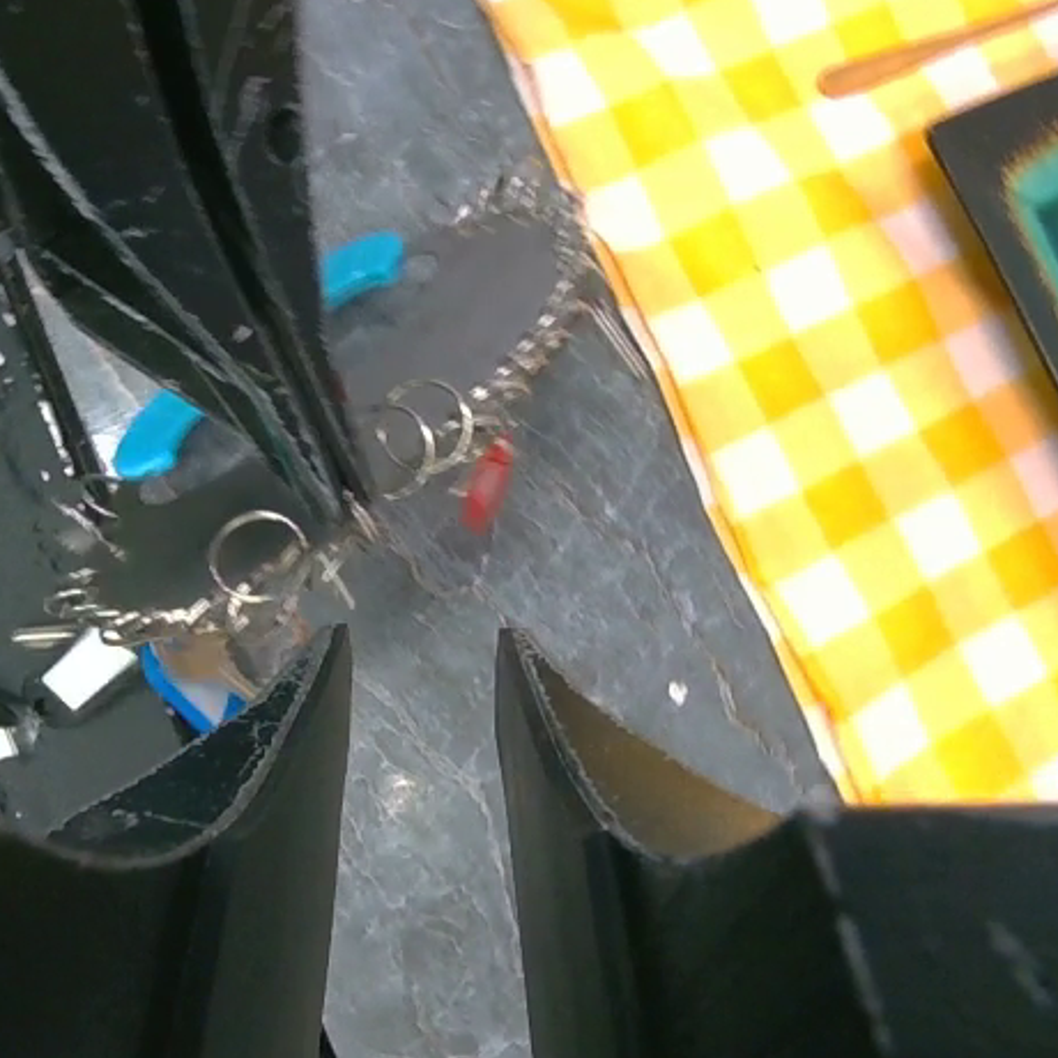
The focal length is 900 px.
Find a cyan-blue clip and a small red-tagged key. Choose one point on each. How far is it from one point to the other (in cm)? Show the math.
Cyan-blue clip: pixel (364, 265), depth ~ 28.7 cm
Small red-tagged key: pixel (488, 484), depth ~ 30.8 cm
Offset across the image ~ 8.0 cm
Depth offset = 30.8 - 28.7 = 2.1 cm
Distance = sqrt(offset across the image**2 + depth offset**2) = sqrt(8.0**2 + 2.1**2) = 8.3 cm
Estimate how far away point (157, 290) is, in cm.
15.1
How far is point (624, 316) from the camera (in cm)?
31.9
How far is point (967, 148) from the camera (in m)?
0.316
